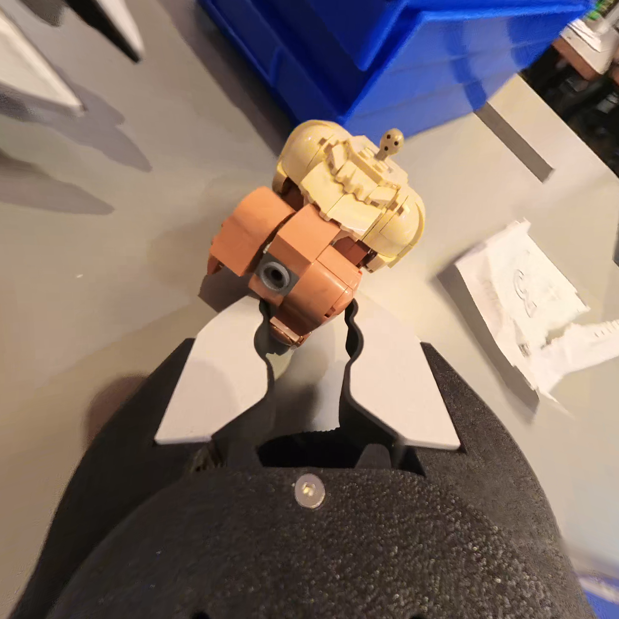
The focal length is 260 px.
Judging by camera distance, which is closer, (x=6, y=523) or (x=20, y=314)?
(x=6, y=523)

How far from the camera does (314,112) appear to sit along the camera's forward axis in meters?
0.166

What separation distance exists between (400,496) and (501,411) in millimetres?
196

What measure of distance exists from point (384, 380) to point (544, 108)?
0.561m

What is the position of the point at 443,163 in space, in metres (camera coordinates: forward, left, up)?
(0.266, -0.137, 0.149)

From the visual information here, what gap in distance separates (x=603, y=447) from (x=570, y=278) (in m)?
0.164

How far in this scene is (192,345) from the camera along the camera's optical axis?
89mm

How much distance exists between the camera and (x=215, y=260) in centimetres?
11.7

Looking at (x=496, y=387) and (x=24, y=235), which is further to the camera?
(x=496, y=387)

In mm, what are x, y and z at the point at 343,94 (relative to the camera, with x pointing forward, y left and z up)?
(157, -21, 130)

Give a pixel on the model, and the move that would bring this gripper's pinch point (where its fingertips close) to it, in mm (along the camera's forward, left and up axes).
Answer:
(351, 194), offset (-40, -18, 37)

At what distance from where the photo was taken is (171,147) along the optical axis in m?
0.171

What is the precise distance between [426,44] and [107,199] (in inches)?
7.60

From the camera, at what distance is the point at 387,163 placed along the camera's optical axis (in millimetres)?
115

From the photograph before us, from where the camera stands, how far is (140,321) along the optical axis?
13.5 centimetres

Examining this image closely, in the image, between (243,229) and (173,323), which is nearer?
(243,229)

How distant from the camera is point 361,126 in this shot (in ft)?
0.580

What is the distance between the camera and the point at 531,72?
112.1cm
